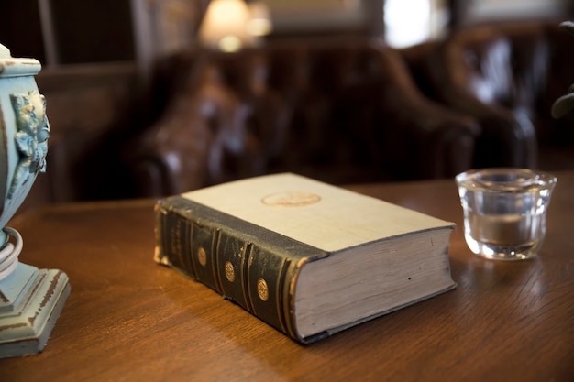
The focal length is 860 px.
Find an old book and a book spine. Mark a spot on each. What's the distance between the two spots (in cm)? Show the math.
Old book: pixel (303, 250), depth ≈ 66.2 cm
Book spine: pixel (233, 259), depth ≈ 71.4 cm
Offset in the image plane ≈ 5.8 cm
Depth offset = 71.4 - 66.2 = 5.2 cm
Distance = √(offset in the image plane² + depth offset²) = √(5.8² + 5.2²) = 7.8 cm
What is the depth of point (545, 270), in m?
0.783
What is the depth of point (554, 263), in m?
0.801
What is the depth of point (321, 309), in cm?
66.6
